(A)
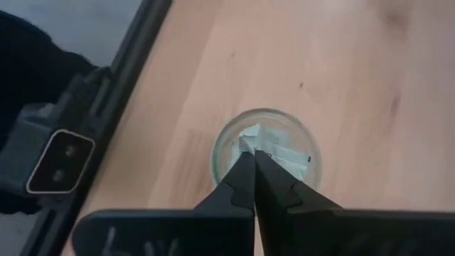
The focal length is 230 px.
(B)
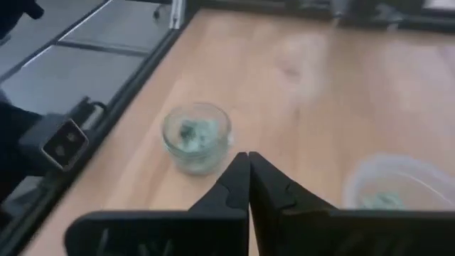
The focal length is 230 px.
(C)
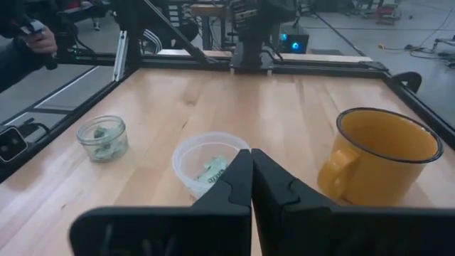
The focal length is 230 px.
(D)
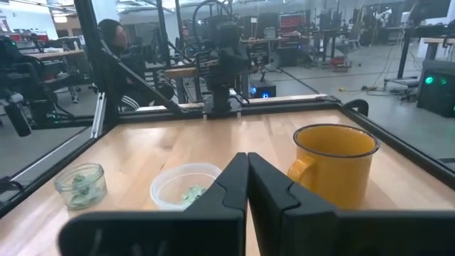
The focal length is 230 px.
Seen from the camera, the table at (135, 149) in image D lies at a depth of 56 cm.
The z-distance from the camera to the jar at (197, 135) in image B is 24 cm.
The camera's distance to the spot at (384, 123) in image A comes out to 20 cm.
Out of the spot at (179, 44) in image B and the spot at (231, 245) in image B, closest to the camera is the spot at (231, 245) in image B.
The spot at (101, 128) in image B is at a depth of 28 cm.
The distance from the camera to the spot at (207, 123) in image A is 19 cm.
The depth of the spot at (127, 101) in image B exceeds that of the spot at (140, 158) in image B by 6 cm.
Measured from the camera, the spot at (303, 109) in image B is 31 cm away.
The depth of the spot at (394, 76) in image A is 21 cm.
